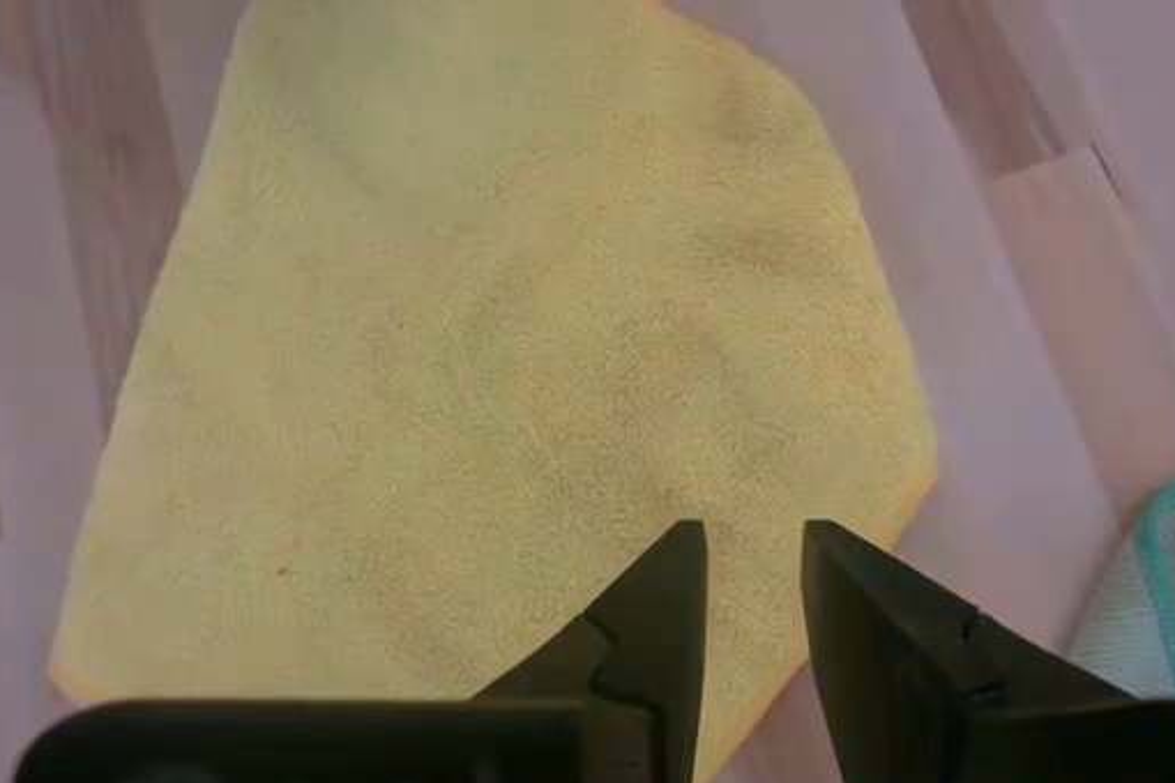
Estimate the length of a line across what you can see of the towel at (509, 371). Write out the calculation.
Actual size ≈ 27.2 cm
Endpoints: (146, 319), (932, 433)
Apparent size = √((932 - 146)² + (433 - 319)²) = 794 px
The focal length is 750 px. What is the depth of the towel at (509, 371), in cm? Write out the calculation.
Distance from the camera = focal length × actual size / apparent size = 750 × 27.2 / 794 = 25.7 cm
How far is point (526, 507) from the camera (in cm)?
23.9
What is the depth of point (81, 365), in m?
0.264
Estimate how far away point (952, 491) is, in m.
0.225
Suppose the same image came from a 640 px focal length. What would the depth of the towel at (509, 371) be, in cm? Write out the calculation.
Distance from the camera = focal length × actual size / apparent size = 640 × 27.2 / 794 = 21.9 cm
